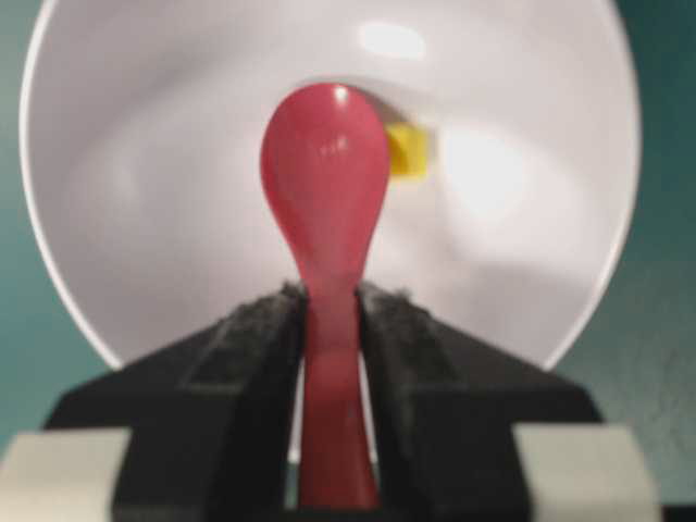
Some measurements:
**Question:** Give the 3D distance separating the pink-red spoon at pixel (327, 185) and pixel (49, 212).
a. 50 millimeters
b. 124 millimeters
c. 79 millimeters
**Answer:** c

**Question:** Give the 3D distance separating the yellow hexagonal prism block at pixel (410, 150) and pixel (486, 208).
a. 20 millimeters
b. 31 millimeters
**Answer:** b

**Question:** Give the 3D distance separating pixel (667, 401) and pixel (25, 123).
a. 229 millimeters
b. 468 millimeters
**Answer:** a

